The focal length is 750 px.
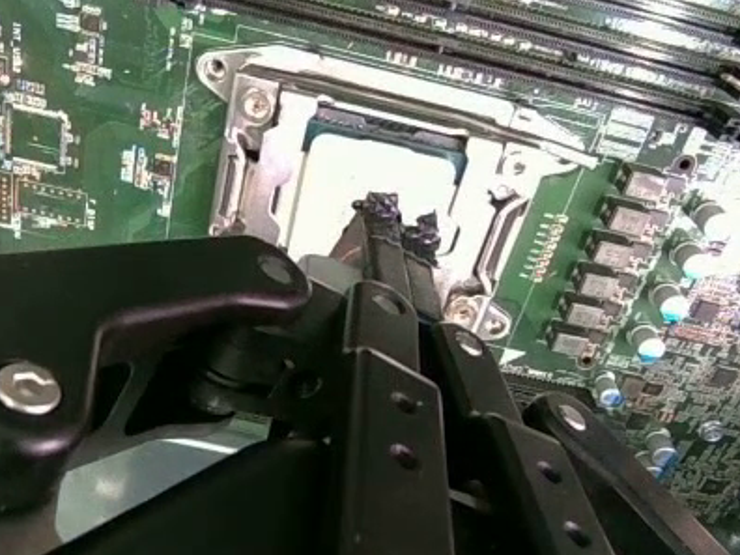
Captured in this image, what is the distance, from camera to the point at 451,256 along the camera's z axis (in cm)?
20.9

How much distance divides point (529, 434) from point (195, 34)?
0.135 m

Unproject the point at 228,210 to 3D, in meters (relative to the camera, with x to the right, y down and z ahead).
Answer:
(-0.039, -0.018, 0.202)

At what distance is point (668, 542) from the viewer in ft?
0.322

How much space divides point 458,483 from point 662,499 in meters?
0.032

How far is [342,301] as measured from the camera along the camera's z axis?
4.78 inches

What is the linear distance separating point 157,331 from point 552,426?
61 mm

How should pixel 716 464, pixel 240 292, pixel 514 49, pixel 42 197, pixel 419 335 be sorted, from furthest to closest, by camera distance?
1. pixel 716 464
2. pixel 42 197
3. pixel 514 49
4. pixel 419 335
5. pixel 240 292

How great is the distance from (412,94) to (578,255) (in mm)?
68

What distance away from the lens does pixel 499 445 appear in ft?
0.311

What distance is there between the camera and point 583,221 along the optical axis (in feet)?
0.689

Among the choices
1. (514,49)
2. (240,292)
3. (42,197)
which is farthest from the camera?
(42,197)

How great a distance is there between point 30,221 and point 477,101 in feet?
0.425

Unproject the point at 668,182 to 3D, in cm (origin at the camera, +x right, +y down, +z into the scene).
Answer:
(8.0, -2.5, 20.4)

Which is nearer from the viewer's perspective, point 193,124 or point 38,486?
point 38,486

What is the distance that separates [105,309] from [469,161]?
128 millimetres

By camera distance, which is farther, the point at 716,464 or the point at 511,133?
the point at 716,464

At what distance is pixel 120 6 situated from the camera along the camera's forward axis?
0.181 meters

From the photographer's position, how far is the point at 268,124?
0.627 feet

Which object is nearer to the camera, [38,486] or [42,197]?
[38,486]

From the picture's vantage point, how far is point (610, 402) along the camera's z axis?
232 mm

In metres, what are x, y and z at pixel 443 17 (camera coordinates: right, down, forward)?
(0.018, -0.062, 0.181)

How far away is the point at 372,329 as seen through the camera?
0.360 ft
